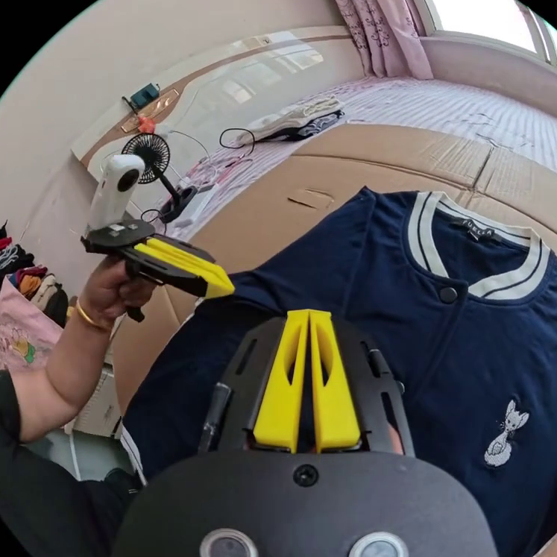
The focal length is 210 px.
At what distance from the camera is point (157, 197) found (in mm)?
1482

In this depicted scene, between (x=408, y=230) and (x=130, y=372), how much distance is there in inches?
35.96

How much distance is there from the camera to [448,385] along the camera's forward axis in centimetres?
19.8

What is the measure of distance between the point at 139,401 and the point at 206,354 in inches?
10.97

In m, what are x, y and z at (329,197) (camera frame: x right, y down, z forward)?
(0.143, -0.241, 0.590)

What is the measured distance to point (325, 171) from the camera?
696mm

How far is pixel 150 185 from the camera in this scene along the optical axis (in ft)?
4.627

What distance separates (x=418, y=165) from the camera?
0.520 meters

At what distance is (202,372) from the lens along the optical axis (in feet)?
1.334

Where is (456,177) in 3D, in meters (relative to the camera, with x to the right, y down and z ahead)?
(0.488, -0.315, 0.427)

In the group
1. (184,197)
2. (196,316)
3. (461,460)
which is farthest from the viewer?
(184,197)

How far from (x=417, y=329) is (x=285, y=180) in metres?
0.717

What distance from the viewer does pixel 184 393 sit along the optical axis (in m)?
0.395

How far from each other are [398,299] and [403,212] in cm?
23.6

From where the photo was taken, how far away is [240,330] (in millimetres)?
433

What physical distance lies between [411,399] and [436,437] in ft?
0.223

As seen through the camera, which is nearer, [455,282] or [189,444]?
[455,282]

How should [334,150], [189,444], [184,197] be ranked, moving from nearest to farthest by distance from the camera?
[189,444], [334,150], [184,197]

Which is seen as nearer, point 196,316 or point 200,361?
point 200,361

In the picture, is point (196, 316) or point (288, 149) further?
point (288, 149)

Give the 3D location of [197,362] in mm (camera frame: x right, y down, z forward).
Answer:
(-188, 181, 429)

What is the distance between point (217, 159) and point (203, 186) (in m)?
0.408

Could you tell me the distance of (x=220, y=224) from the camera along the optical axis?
0.799 meters
